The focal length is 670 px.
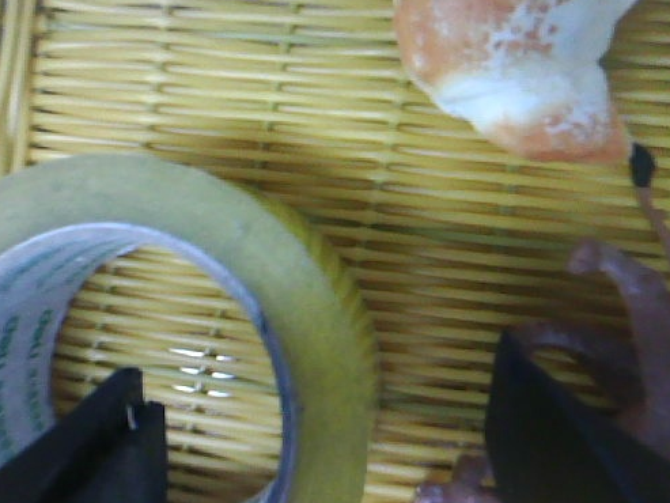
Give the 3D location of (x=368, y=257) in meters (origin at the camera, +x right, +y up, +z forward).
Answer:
(0.009, -0.002, 0.180)

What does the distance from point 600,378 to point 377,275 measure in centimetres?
6.0

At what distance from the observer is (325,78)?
181 millimetres

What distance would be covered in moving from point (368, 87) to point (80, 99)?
0.080 metres

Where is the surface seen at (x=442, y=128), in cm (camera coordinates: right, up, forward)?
(2.9, 3.3, 17.9)

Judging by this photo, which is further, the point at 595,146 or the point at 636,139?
the point at 636,139

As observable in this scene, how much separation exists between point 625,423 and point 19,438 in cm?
14.5

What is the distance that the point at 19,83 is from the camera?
183 mm

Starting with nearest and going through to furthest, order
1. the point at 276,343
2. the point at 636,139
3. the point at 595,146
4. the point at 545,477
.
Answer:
the point at 545,477, the point at 276,343, the point at 595,146, the point at 636,139

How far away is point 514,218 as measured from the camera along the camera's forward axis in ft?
0.584

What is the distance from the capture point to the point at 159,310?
183 millimetres

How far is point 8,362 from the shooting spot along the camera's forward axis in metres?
0.163

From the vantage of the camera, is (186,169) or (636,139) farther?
(636,139)

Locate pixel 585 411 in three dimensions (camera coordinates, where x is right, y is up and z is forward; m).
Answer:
(0.034, -0.022, 0.094)

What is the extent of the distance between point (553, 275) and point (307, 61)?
8.7 cm

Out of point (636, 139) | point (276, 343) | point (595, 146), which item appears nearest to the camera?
point (276, 343)

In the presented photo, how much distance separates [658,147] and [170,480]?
0.155 meters

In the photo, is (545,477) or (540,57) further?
(540,57)

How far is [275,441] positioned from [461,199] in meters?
0.081

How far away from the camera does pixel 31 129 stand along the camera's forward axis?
185 millimetres

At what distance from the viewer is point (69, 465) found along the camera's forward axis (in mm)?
82

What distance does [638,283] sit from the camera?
0.507 ft

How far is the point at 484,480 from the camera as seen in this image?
0.177 m
